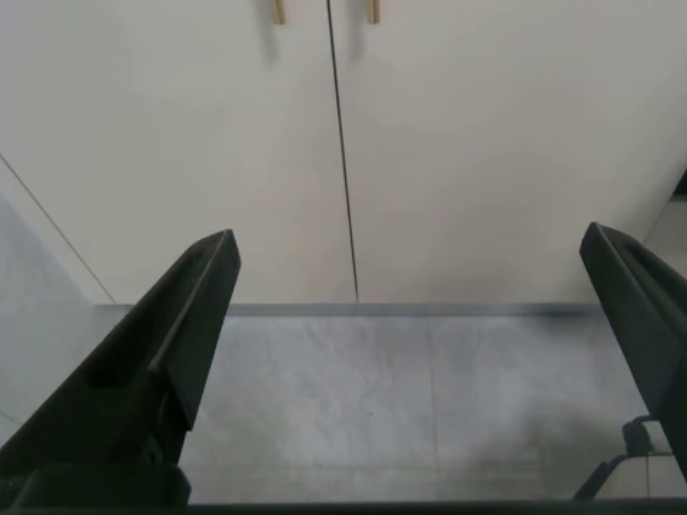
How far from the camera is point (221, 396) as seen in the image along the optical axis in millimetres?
752

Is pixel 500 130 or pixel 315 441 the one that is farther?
pixel 315 441

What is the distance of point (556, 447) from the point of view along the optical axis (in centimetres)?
65.9

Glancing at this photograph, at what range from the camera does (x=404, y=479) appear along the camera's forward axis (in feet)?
2.131

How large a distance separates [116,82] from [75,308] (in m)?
0.388

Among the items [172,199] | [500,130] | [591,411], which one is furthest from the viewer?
[591,411]

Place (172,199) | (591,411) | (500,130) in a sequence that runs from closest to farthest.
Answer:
(500,130), (172,199), (591,411)

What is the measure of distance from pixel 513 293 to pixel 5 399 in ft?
2.269

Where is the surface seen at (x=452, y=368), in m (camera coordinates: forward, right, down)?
(0.756, 0.180, 0.182)

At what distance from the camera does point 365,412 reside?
719 mm

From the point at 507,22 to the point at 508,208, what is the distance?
0.752ft

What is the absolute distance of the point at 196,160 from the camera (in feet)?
1.778

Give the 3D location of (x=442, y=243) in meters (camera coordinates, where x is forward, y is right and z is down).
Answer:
(0.627, 0.135, -0.018)

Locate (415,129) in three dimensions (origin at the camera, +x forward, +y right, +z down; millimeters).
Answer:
(498, 78, -136)

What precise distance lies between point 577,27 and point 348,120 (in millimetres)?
231

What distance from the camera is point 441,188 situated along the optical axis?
55.5 cm

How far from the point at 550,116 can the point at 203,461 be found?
64.6cm

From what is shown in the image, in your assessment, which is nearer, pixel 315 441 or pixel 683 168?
pixel 683 168

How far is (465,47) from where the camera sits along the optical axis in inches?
16.89

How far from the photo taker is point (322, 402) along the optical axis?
0.735m

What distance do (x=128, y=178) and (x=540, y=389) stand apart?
0.657 meters

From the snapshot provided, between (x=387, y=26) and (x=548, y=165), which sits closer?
(x=387, y=26)

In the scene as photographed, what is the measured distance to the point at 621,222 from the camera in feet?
1.917
